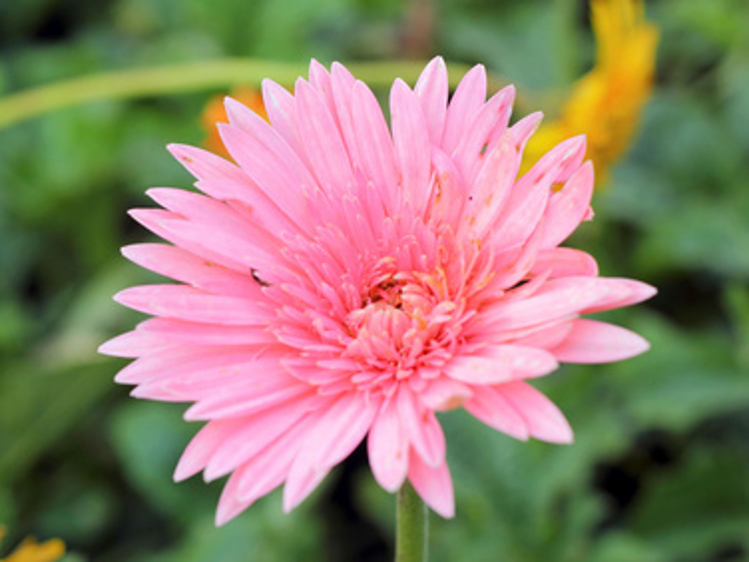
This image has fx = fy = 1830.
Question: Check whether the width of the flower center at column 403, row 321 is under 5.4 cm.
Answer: Yes.

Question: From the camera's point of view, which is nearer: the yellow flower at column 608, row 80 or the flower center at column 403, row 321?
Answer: The flower center.

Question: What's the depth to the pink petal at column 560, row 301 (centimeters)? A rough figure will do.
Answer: About 29 cm.

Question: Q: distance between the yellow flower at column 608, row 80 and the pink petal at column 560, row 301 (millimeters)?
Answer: About 220 mm.

